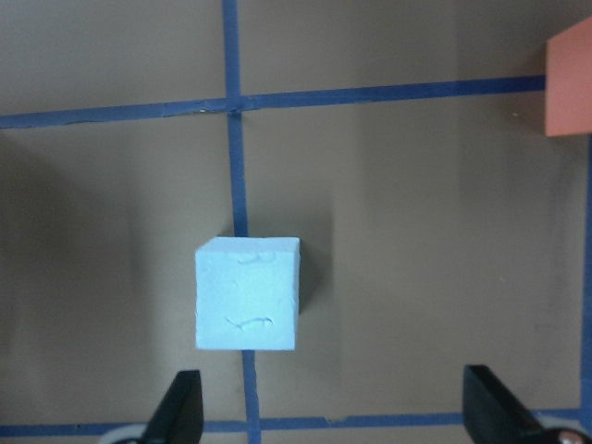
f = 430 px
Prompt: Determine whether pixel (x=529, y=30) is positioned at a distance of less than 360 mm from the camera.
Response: yes

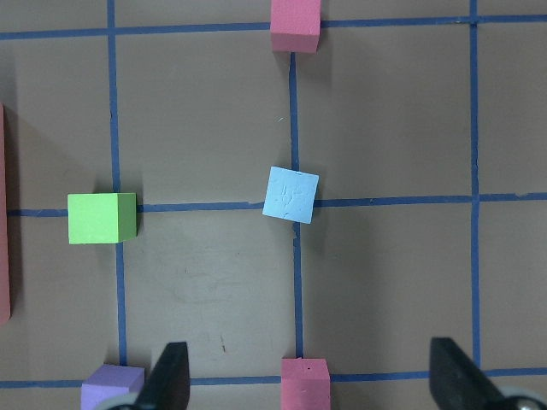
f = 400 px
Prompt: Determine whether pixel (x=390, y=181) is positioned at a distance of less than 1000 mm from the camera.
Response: yes

